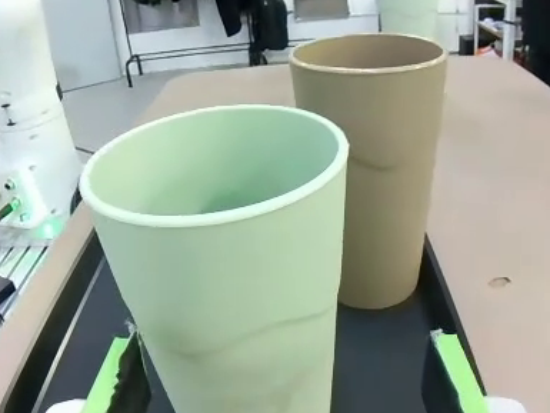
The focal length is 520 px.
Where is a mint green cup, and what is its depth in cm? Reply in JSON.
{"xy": [265, 235], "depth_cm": 13.3}
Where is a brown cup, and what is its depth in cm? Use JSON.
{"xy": [376, 85], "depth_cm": 23.7}
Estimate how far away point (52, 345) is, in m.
0.308
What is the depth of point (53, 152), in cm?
70.4
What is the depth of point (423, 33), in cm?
65.3
